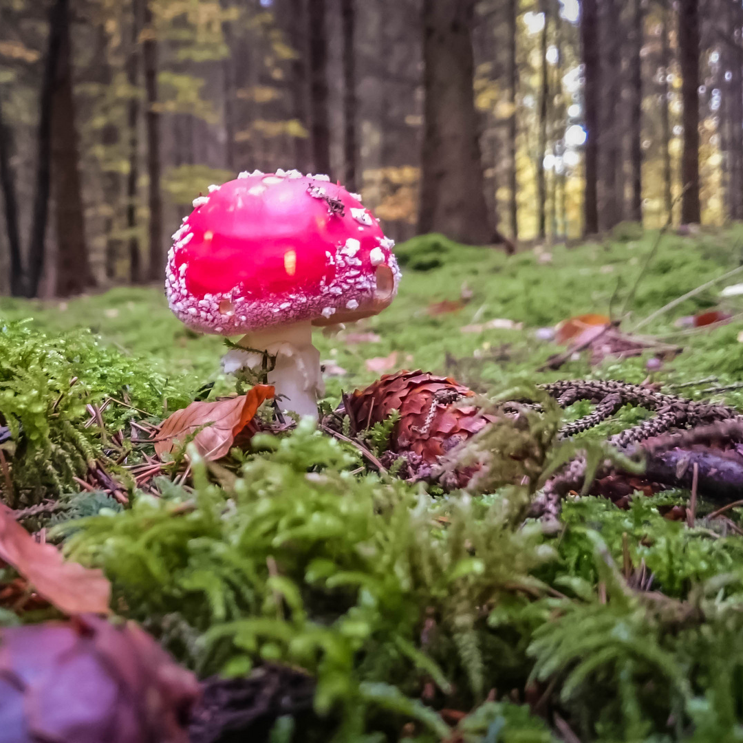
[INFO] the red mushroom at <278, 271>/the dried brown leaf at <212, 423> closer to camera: the dried brown leaf
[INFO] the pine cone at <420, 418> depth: 24.3 centimetres
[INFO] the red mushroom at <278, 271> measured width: 7.7 centimetres
